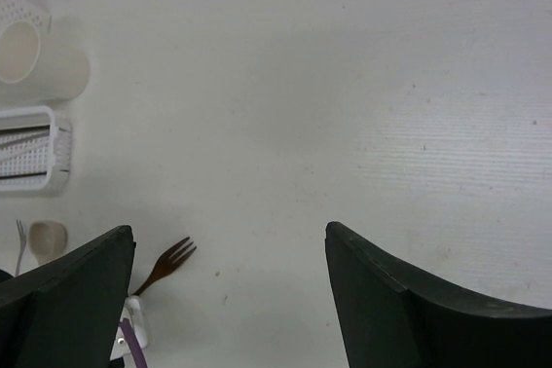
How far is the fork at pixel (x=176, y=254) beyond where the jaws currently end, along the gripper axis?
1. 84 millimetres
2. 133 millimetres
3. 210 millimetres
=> 2
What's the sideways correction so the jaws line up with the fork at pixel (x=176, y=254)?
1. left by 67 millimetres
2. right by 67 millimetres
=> 1
